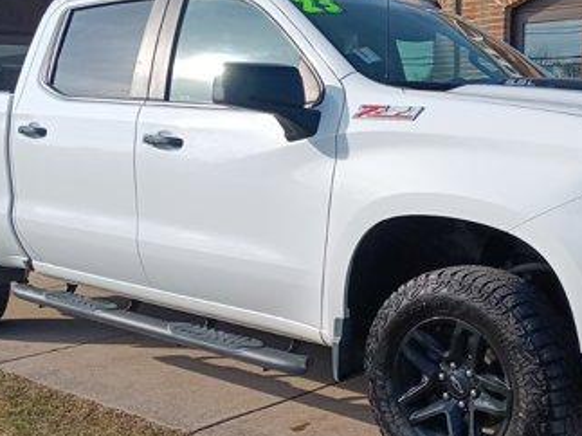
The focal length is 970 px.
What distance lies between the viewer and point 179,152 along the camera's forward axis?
4467 millimetres

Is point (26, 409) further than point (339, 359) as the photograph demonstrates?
Yes

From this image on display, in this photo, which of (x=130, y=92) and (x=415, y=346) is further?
(x=130, y=92)

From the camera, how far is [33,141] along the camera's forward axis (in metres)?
5.37

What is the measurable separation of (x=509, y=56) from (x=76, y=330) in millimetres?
3292

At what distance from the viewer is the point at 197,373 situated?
5289 millimetres

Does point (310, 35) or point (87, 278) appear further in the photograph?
point (87, 278)

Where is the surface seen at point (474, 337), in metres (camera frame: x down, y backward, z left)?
(0.44, -3.50, -0.67)

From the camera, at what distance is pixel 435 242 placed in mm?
3953

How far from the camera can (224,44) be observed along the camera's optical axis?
15.0 ft

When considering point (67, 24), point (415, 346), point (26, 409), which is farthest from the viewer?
point (67, 24)

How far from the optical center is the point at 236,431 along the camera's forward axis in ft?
14.4

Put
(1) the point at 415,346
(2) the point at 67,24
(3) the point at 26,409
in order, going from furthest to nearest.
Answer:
(2) the point at 67,24, (3) the point at 26,409, (1) the point at 415,346

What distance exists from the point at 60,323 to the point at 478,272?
3.84m

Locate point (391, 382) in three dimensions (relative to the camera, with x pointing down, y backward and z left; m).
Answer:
(0.64, -3.74, -0.39)

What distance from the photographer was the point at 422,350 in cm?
370

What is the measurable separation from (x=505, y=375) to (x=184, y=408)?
1.89 m

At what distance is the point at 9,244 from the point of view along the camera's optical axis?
5.71 meters

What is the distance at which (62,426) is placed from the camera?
14.8ft

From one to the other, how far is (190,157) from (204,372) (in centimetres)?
143

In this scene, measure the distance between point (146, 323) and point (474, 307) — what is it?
194cm

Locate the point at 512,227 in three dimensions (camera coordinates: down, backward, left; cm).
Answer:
(3, -329, -76)

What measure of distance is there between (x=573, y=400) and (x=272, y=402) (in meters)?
1.87
